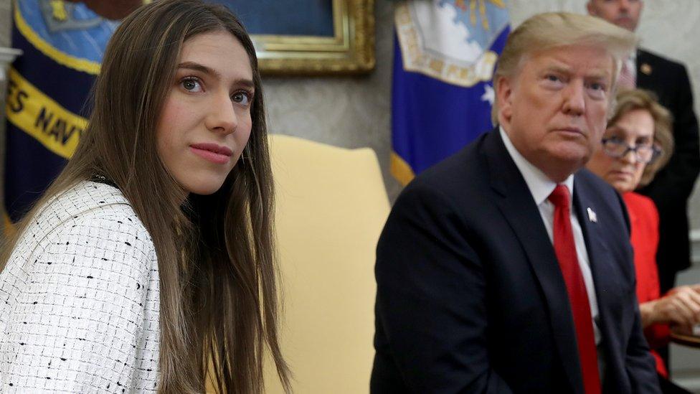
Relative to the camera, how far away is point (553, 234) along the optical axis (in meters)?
2.02

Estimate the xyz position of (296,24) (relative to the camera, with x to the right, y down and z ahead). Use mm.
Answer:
(-260, -841, 4105)

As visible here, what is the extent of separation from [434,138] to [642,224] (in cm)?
121

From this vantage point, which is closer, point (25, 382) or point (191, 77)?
point (25, 382)

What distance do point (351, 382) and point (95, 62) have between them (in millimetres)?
1783

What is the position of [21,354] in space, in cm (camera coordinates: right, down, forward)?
(-40, 19, 104)

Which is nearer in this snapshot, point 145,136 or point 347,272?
point 145,136

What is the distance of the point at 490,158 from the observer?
6.73 ft

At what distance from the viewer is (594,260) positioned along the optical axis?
6.84ft

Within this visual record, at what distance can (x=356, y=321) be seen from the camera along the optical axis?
218 cm

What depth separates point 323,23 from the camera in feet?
13.6

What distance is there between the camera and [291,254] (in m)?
2.11

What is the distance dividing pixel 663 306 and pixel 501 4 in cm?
192

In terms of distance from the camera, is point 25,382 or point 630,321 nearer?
point 25,382

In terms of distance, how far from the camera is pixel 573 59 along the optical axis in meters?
2.10

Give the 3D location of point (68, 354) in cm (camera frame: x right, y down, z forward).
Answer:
(-34, 19, 103)

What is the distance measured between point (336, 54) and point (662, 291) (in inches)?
78.8

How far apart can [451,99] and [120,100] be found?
286 centimetres

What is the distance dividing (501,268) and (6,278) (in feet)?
3.49

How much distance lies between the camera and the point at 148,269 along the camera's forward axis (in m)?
1.17

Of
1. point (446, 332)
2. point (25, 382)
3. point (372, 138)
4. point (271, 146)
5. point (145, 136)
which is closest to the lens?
point (25, 382)

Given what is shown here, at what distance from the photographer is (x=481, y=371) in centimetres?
181

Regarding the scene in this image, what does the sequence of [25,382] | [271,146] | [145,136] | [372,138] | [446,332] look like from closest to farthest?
[25,382] < [145,136] < [446,332] < [271,146] < [372,138]
